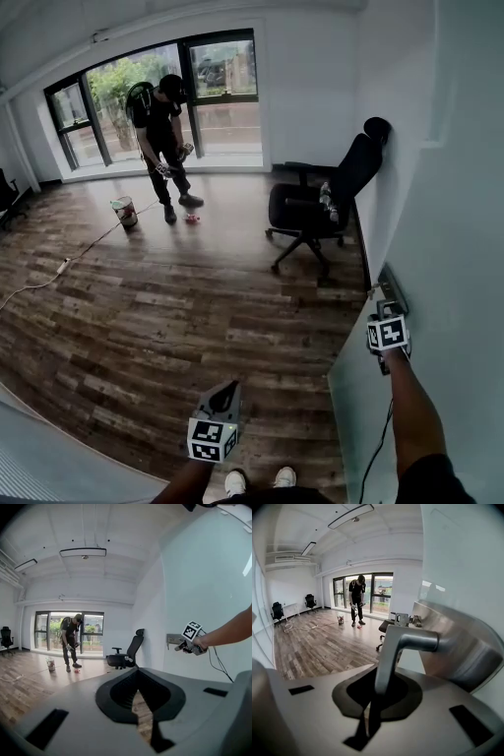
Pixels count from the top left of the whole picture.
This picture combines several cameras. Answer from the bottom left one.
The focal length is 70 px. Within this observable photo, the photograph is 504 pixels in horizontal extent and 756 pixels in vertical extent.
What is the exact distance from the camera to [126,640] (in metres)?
2.98

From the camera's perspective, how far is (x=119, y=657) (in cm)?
154.0

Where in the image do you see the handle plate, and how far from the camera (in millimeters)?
[172,639], 572 millimeters

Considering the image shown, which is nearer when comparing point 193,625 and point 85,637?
point 193,625

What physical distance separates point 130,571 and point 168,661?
3.18m

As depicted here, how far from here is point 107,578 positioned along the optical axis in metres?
2.72

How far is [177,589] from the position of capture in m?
0.52

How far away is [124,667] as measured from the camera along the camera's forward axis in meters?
1.41

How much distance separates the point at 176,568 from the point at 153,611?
89.8 cm

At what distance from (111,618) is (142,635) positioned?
1612 millimetres

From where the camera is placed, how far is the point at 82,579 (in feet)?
8.35

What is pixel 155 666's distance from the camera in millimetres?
1224

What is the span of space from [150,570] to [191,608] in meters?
1.65

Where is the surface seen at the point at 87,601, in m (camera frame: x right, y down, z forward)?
(-1.366, -0.995, 2.412)

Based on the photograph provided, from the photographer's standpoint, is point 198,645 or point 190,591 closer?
point 198,645

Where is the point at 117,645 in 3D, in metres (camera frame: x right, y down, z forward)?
(-0.348, 0.596, 2.937)

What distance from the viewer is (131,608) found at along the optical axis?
9.849ft

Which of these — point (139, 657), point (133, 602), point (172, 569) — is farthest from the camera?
point (133, 602)
